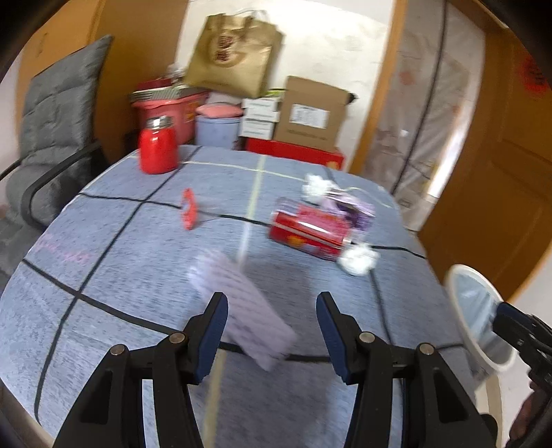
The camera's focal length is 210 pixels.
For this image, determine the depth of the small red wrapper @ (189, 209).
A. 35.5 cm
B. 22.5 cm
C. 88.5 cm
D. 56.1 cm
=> B.
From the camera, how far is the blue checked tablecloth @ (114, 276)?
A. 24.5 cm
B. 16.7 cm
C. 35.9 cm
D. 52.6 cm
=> B.
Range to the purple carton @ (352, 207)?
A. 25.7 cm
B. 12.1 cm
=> A.
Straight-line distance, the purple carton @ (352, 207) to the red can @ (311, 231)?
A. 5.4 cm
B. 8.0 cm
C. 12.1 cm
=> B.
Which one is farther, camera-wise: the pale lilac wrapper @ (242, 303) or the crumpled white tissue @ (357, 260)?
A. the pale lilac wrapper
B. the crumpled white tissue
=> B.
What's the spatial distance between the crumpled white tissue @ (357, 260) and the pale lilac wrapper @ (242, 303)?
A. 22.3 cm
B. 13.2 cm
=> B.
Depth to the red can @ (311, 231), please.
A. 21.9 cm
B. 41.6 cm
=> A.
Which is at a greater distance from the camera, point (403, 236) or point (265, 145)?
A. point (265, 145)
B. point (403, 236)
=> A.
